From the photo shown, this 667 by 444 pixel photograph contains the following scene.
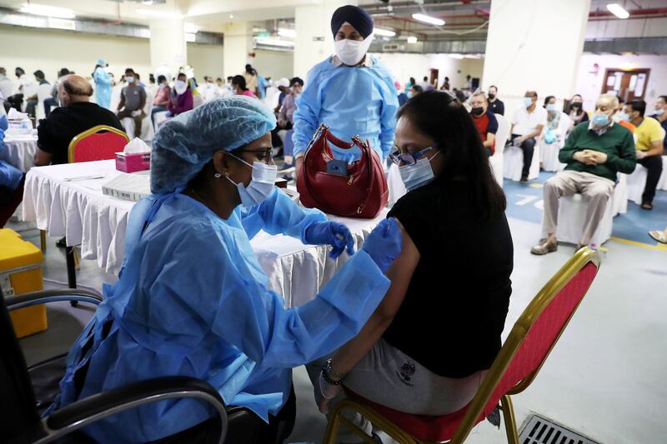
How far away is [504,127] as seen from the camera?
5508 mm

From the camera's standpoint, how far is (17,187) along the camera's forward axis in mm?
2916

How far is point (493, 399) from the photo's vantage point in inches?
39.4

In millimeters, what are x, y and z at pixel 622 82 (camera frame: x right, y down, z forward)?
(10719, -5166, 16625)

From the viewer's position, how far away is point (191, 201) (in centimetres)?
100

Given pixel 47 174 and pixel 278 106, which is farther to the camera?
pixel 278 106

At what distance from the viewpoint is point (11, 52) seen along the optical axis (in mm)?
14961

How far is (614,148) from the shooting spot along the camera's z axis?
3689mm

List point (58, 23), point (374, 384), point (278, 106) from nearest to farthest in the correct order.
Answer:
1. point (374, 384)
2. point (278, 106)
3. point (58, 23)

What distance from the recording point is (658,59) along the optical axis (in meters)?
15.7

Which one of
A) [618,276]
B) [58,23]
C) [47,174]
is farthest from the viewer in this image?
[58,23]

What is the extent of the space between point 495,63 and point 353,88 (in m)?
7.48

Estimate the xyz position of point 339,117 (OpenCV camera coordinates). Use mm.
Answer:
(35, -576, 2479)

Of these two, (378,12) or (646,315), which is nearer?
(646,315)

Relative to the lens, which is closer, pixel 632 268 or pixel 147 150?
pixel 147 150

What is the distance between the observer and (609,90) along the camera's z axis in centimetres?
1711

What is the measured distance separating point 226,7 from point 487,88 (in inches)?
303

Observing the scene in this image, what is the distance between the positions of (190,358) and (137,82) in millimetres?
8645

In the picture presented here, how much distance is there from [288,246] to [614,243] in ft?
12.6

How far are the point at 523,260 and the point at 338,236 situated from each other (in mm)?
2691

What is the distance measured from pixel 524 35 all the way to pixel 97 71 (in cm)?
852

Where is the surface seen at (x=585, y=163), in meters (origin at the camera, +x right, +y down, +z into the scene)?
(2.13, -0.49, 3.79)

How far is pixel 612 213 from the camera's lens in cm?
422
